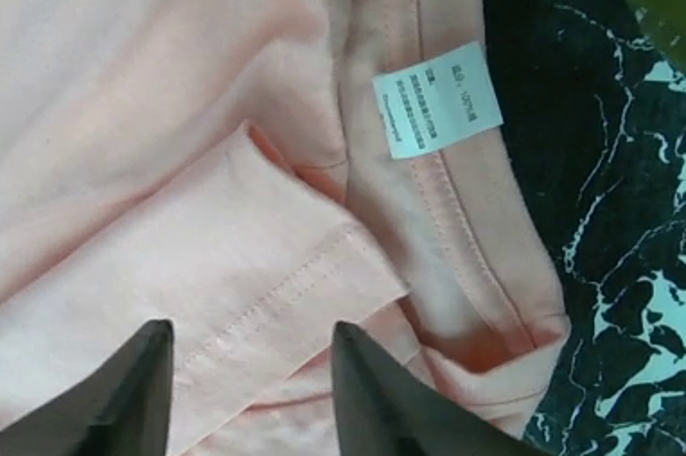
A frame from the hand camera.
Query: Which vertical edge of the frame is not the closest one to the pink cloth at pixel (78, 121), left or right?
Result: right
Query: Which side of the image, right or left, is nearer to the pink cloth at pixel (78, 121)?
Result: left
